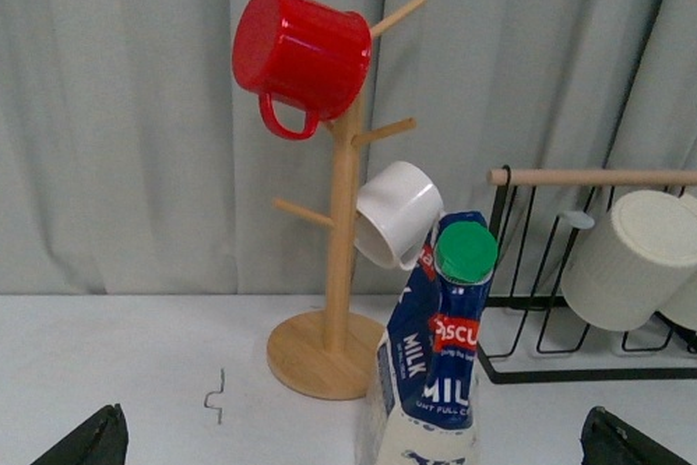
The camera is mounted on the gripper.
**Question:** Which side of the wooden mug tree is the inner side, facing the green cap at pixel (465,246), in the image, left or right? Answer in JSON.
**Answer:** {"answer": "right"}

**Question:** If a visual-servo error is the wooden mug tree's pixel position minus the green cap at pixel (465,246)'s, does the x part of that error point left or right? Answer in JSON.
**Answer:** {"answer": "left"}

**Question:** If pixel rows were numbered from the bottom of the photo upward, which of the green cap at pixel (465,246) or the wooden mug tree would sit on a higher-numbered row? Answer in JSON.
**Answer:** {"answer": "the green cap"}

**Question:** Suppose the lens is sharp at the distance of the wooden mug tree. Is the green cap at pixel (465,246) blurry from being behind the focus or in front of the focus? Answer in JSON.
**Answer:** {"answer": "in front of the focus"}

